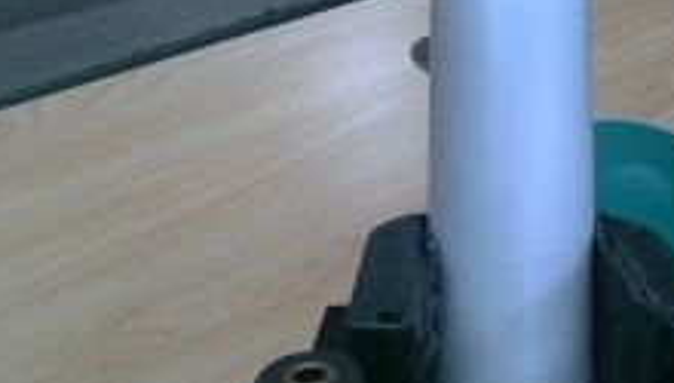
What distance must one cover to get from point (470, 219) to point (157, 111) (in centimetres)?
33.9

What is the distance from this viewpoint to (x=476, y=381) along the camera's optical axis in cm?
8.8

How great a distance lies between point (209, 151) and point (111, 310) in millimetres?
107

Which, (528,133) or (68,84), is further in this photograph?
(68,84)

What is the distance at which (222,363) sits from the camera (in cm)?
29.1

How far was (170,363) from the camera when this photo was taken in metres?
0.29

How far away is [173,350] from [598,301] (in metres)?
0.24

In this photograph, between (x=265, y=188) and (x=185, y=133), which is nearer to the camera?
(x=265, y=188)

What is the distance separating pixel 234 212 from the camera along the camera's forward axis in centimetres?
35.0

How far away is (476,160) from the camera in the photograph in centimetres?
9.1

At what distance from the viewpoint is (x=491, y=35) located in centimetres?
9.1

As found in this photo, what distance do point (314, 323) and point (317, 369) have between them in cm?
23.5

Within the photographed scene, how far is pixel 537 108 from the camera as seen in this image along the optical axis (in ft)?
0.29

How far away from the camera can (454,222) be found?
92 millimetres

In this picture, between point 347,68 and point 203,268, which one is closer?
point 203,268

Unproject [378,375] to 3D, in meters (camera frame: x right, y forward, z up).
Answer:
(0.005, 0.074, -0.021)

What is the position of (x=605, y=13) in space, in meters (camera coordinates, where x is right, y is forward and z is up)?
(0.200, 0.482, 0.134)

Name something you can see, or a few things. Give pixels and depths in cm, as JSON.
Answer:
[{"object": "white handle", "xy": [513, 219], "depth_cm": 8.8}]
